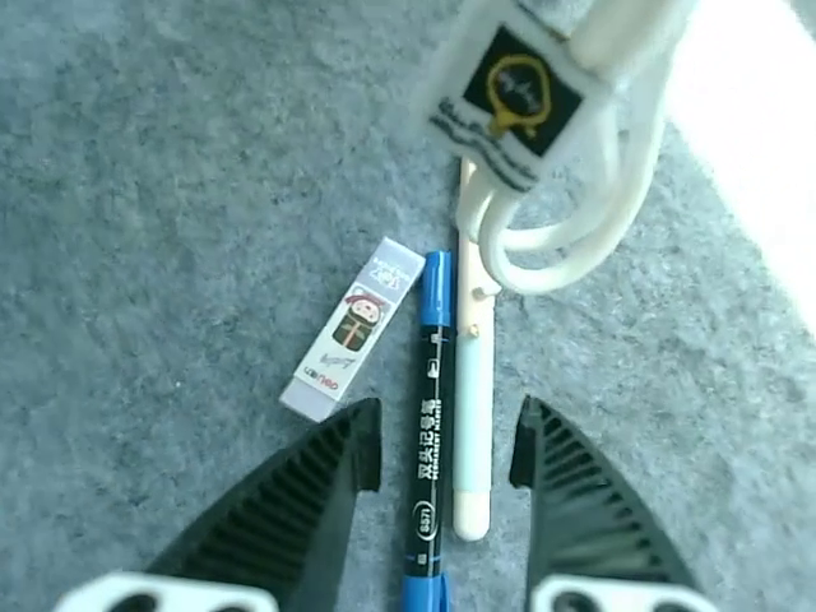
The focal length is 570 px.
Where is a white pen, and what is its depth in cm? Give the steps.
Position in the image: (471, 422)
Edge pixels: (455, 386), (492, 387)
Apparent size = √((492 − 455)² + (387 − 386)²) = 37 px
Real size ≈ 1.2 cm
Distance = focal length × real size ÷ apparent size = 570 × 1.2 ÷ 37 = 18.5 cm
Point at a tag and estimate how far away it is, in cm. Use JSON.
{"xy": [517, 83], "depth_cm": 8.9}
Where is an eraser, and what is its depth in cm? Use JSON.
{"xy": [353, 329], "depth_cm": 17.5}
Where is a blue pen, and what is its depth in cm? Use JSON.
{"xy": [432, 422], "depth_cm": 17.8}
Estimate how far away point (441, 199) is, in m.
0.202
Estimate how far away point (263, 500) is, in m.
0.094
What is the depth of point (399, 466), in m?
0.183
